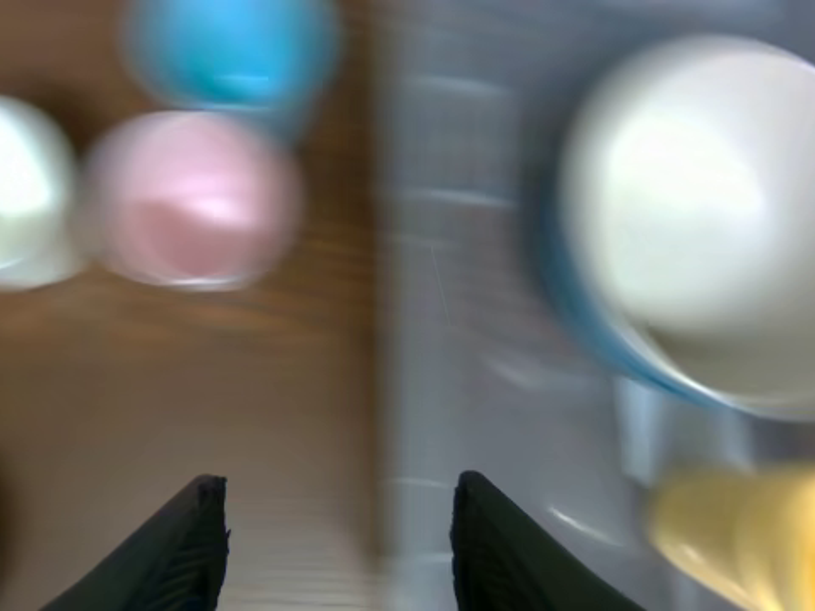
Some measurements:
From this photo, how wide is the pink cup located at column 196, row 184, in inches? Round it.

3 in wide.

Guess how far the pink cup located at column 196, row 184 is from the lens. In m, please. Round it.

0.24 m or so.

